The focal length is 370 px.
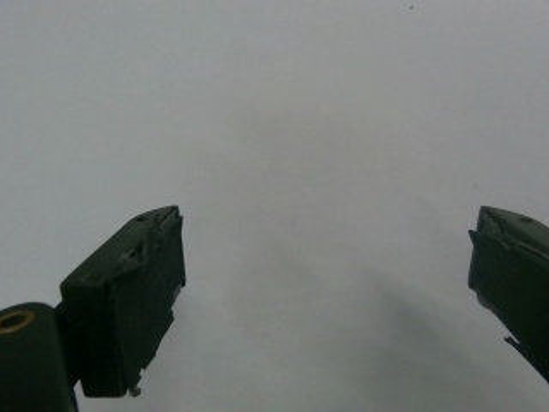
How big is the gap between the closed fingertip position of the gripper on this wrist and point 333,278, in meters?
0.027

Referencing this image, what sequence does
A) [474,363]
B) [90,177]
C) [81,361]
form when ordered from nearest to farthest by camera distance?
[81,361]
[474,363]
[90,177]

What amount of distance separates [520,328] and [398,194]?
7.7cm

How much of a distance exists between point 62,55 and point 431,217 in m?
0.183

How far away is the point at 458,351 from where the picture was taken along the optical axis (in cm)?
12.0

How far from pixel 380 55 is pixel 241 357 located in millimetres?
154

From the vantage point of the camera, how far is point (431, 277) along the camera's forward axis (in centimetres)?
13.1

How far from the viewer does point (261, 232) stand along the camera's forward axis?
13.8 cm

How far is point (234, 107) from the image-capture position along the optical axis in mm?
167

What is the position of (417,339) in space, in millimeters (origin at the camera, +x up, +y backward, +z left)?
(-44, -121, -48)

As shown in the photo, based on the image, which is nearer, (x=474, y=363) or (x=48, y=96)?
(x=474, y=363)

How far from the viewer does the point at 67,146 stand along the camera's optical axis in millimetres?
156

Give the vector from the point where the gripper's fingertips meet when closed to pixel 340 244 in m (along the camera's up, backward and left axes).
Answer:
(-0.008, -0.024, -0.009)

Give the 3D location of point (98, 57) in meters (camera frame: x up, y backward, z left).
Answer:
(0.071, -0.182, 0.084)

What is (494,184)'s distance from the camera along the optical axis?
0.490 ft

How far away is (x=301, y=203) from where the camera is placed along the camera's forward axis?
14.4 cm

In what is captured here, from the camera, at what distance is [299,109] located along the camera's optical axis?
0.167 metres

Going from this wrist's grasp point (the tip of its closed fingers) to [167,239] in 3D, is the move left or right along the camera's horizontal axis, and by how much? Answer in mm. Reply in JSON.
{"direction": "left", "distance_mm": 39}

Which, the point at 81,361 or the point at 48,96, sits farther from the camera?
the point at 48,96

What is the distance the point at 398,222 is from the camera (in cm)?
14.1

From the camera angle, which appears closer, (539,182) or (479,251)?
(479,251)

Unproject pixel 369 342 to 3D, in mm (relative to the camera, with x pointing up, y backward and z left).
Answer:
(-45, -120, -31)

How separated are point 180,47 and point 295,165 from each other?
89 mm

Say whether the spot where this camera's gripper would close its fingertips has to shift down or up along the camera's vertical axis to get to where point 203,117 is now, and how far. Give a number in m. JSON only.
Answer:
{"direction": "up", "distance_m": 0.045}

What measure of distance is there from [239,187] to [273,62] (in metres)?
0.073

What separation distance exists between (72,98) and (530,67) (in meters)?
0.222

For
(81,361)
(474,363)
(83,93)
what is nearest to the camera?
(81,361)
